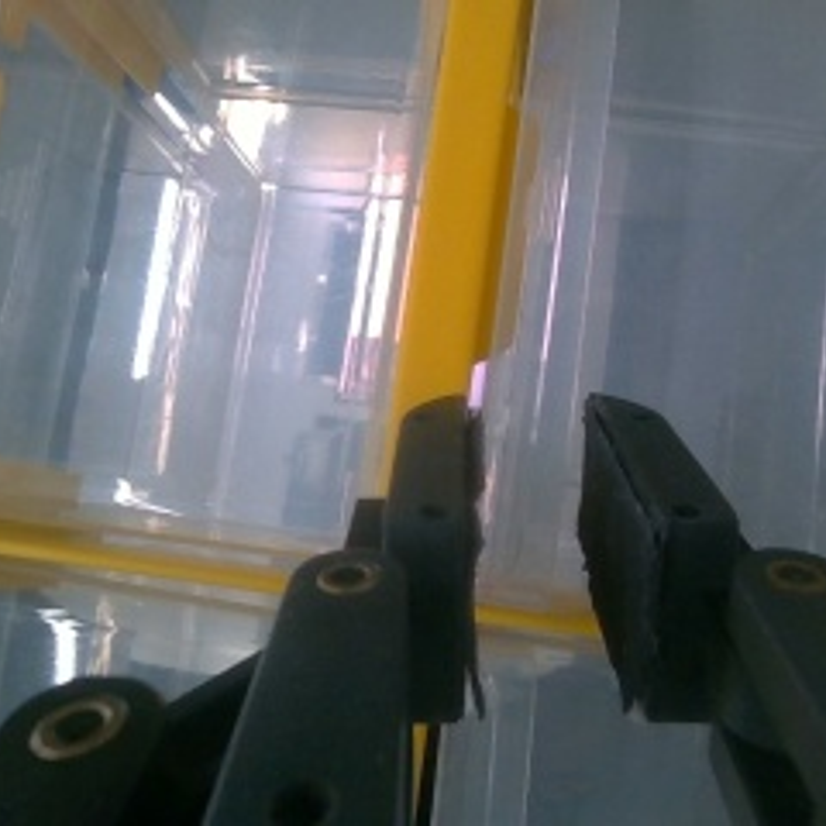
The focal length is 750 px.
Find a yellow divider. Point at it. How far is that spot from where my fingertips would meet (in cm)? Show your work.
Where the fingertips would meet: at (522, 456), depth ≈ 11.2 cm
Yellow divider: at (449, 259), depth ≈ 9.6 cm
Forward = object depth − fingertip depth = 9.6 − 11.2 = -1.6 cm
Right of the fingertips ≈ -1.1 cm
Down from the fingertips ≈ -2.6 cm
Total distance = √(forward² + right² + down²) = √((-1.6)² + (-1.1)² + (-2.6)²) = 3.2 cm
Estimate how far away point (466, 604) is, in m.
0.074
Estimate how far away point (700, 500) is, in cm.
7.3
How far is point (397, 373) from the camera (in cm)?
9.6
